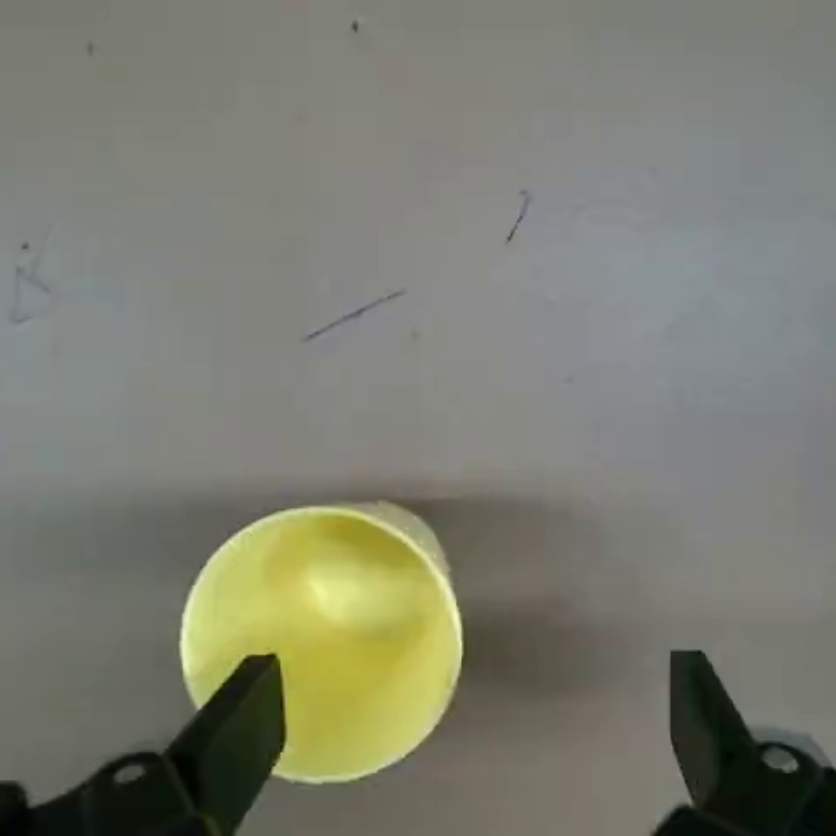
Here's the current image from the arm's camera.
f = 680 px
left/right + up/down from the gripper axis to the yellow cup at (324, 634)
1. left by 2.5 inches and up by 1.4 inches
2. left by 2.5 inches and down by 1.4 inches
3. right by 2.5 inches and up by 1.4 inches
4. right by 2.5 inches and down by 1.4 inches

2

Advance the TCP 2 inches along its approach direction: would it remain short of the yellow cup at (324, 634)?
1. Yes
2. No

1

